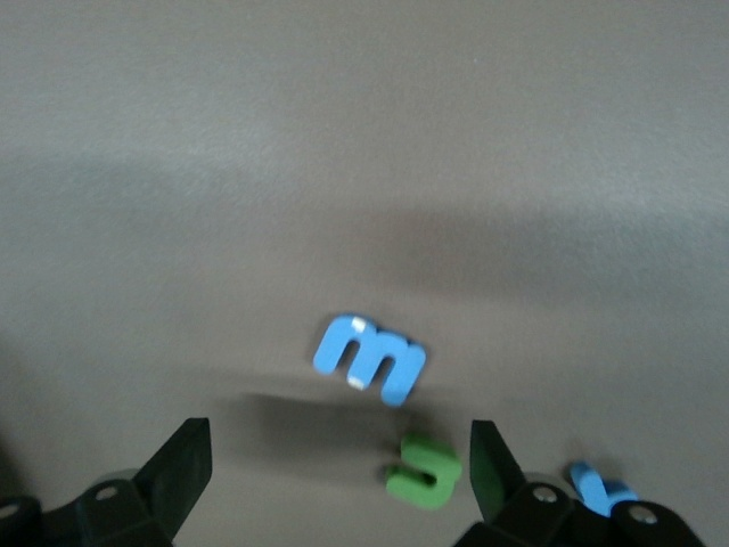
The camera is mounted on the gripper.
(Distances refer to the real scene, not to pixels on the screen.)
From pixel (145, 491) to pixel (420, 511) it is 4.3 inches.
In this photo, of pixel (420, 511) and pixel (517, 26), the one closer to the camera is pixel (517, 26).
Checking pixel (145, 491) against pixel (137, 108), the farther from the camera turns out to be pixel (137, 108).
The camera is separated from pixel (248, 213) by 6.3 inches.
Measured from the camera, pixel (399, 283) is 6.4 inches away.
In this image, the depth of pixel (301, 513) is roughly 7.0 inches.
